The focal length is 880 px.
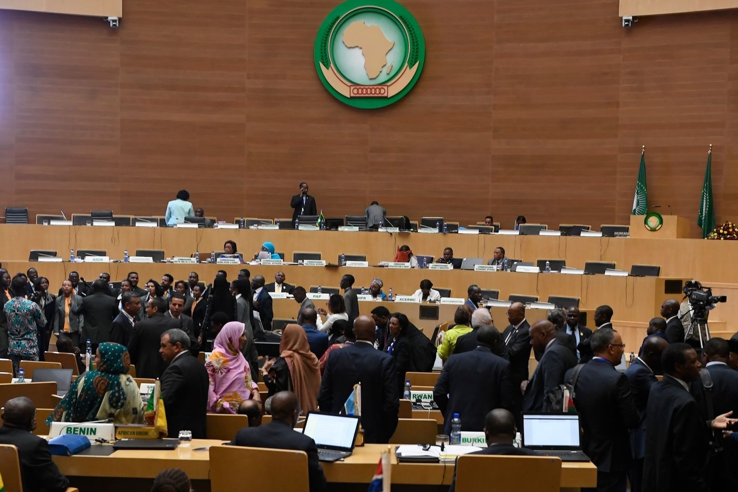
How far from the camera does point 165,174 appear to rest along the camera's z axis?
17.5 metres

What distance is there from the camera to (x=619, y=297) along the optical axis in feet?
40.6

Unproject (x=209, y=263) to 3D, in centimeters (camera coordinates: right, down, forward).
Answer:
(-236, 26, 1298)

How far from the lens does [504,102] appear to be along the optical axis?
16.9m

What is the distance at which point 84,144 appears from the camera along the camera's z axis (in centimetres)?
1733

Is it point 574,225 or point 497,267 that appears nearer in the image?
point 497,267

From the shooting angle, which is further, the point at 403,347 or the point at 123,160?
the point at 123,160

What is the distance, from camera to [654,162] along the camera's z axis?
52.6 feet

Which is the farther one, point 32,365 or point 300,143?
point 300,143

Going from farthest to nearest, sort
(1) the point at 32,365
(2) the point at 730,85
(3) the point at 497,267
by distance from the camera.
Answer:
(2) the point at 730,85 > (3) the point at 497,267 > (1) the point at 32,365

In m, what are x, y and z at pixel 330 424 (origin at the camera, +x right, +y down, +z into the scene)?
(-0.22, 1.01, 5.00)

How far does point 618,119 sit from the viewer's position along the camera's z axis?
53.5 feet

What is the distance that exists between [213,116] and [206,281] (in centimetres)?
556

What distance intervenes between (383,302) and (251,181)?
259 inches

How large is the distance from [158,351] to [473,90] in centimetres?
1129

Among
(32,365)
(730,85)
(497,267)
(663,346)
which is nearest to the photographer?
(663,346)

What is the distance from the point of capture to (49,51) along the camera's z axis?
56.3ft

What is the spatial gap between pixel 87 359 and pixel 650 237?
32.0 feet

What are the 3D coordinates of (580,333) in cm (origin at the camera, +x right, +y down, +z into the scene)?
(196, 80, 812)

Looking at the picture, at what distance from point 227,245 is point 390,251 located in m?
2.64

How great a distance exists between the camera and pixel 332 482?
16.4ft

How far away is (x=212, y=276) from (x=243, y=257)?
145cm

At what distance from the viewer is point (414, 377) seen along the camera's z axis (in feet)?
23.8
